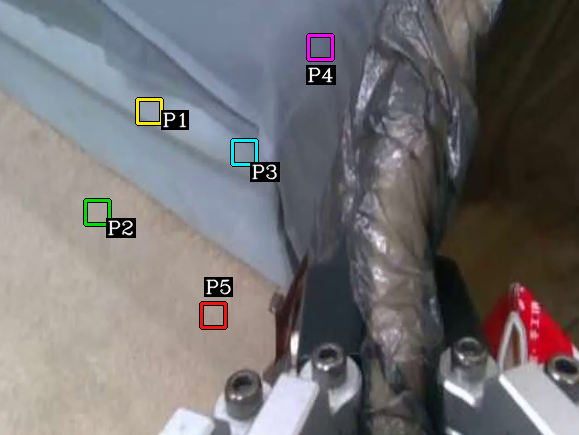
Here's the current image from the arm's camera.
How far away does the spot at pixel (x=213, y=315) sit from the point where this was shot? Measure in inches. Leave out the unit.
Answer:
23.2
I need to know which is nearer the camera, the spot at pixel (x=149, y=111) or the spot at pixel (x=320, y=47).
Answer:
spot at pixel (x=320, y=47)
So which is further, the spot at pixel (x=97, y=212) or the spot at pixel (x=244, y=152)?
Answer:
spot at pixel (x=97, y=212)
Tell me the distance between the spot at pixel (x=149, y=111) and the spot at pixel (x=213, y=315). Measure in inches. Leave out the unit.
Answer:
8.2
